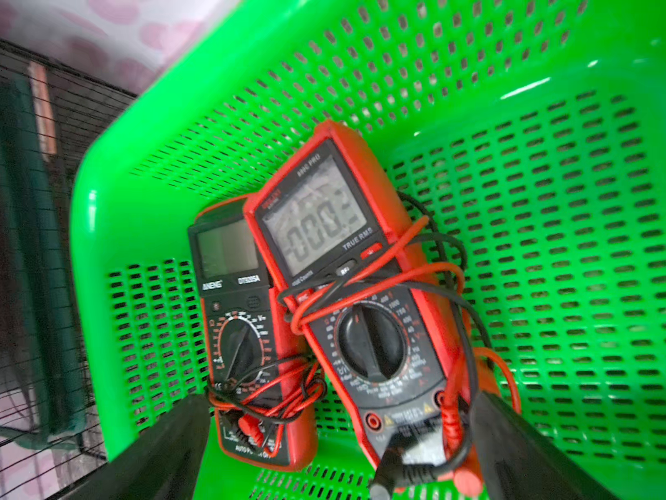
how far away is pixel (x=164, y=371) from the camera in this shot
8.7 in
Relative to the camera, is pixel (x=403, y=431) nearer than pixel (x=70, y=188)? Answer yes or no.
yes
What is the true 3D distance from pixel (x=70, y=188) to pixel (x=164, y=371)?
6.2 in
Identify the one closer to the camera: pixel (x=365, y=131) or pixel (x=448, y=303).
pixel (x=448, y=303)
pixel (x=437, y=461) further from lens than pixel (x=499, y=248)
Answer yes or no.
no
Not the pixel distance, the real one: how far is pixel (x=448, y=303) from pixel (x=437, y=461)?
2.7 in
